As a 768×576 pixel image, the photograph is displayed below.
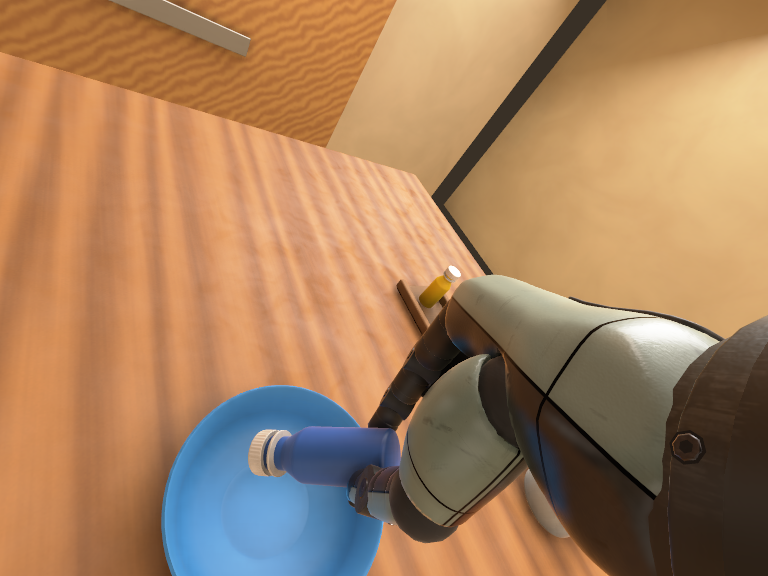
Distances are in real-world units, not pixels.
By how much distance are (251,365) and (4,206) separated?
0.849ft

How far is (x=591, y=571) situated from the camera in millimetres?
401

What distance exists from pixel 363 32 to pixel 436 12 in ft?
1.377

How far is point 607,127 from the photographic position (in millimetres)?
2081

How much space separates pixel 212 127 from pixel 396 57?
1528 mm

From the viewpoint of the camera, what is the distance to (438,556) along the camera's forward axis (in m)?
0.324

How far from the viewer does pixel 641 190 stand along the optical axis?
6.412 ft

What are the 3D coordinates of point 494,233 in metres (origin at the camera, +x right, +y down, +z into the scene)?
(0.811, -0.400, 2.642)

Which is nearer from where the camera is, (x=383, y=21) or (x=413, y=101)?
(x=383, y=21)

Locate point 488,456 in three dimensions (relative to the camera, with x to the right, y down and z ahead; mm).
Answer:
(24, 39, 83)

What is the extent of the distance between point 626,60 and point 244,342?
2.590m

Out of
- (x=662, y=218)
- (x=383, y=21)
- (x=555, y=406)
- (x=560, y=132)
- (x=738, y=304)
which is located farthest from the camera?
(x=560, y=132)

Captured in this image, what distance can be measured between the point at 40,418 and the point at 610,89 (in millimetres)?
2684

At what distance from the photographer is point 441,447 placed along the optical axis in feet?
0.290

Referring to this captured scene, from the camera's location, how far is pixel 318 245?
51.9 centimetres

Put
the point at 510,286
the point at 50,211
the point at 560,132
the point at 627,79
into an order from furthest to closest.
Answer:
the point at 560,132 > the point at 627,79 > the point at 50,211 > the point at 510,286

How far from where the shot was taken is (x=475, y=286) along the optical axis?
0.122 m

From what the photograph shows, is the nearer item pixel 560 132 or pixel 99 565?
pixel 99 565

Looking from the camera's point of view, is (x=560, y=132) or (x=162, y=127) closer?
(x=162, y=127)

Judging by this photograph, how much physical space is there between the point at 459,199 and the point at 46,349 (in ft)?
9.366

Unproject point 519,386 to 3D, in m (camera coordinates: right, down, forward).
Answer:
(0.027, 0.020, 0.073)

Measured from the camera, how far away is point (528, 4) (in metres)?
1.835

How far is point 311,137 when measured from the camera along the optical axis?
1.818 m
